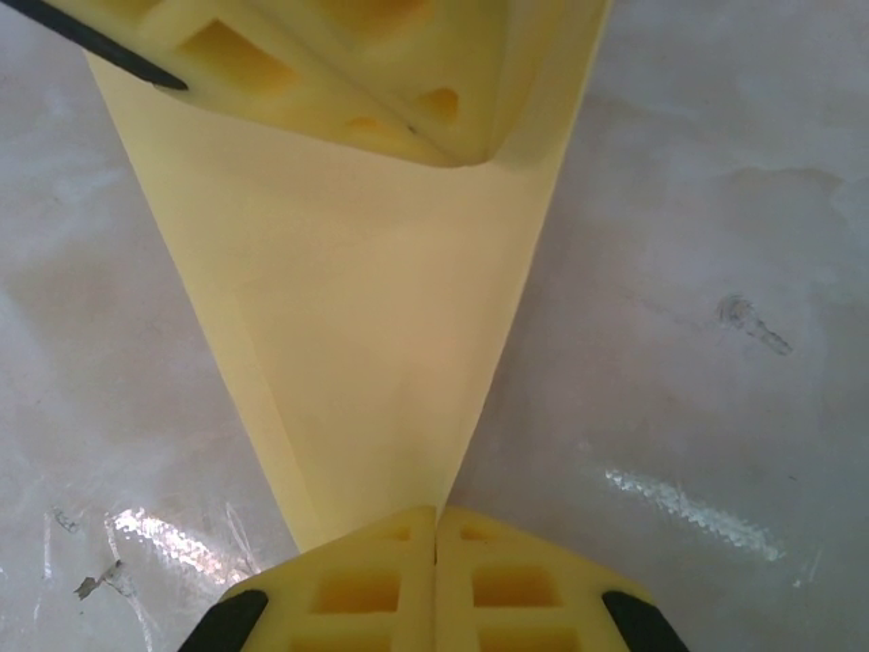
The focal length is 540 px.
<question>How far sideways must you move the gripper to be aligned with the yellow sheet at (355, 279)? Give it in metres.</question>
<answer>0.016 metres left</answer>
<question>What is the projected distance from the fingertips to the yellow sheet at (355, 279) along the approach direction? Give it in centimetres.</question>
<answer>2.7 centimetres</answer>
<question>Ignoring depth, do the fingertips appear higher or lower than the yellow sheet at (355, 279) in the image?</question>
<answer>lower</answer>
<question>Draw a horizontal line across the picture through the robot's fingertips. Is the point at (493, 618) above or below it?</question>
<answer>below</answer>
